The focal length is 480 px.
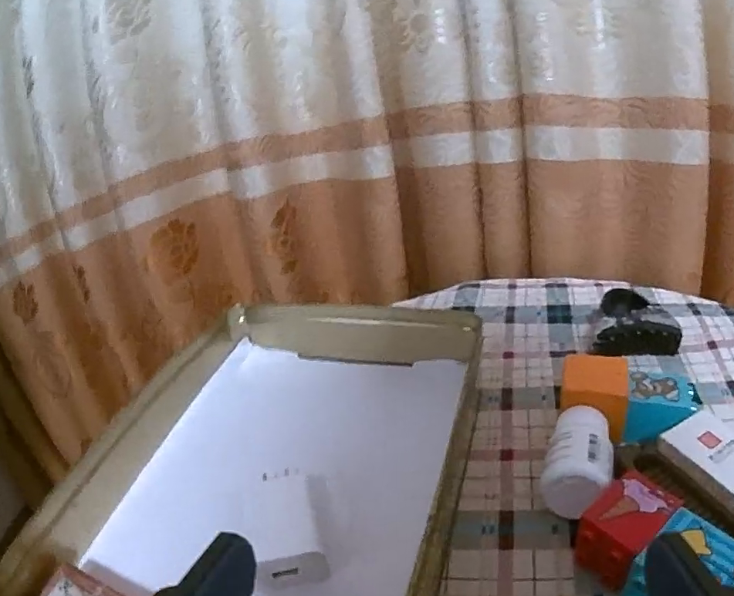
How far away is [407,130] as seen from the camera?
46.6 centimetres

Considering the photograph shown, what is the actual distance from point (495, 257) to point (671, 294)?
0.18 metres

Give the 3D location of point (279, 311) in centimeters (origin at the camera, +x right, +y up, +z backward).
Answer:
(-6.6, -0.9, -35.5)

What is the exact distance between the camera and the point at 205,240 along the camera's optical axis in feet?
2.07

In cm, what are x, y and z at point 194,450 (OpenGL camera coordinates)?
(-11.2, -9.0, -27.4)

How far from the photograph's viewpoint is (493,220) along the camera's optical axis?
1.535ft

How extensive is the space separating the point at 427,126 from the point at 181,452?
1.206 feet

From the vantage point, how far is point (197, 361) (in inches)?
12.70

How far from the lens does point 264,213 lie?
19.87 inches

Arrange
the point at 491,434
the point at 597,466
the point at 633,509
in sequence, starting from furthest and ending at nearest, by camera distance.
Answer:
1. the point at 491,434
2. the point at 597,466
3. the point at 633,509

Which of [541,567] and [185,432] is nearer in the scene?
[541,567]

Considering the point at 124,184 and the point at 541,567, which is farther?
the point at 124,184

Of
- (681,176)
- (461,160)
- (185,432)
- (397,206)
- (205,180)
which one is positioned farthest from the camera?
(205,180)

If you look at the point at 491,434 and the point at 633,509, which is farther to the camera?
the point at 491,434

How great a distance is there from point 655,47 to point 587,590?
43.9 cm

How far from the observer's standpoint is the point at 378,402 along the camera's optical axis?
0.30 m

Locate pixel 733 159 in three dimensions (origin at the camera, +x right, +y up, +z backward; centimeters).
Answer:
(36.4, 17.2, -37.0)

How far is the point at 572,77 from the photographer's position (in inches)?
15.07

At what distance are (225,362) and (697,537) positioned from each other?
0.33 meters

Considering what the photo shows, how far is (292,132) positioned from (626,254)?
397 millimetres

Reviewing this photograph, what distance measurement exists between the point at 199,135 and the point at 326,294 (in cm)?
28.5

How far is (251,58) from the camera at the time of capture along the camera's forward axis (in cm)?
45.7

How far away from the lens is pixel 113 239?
2.098 ft
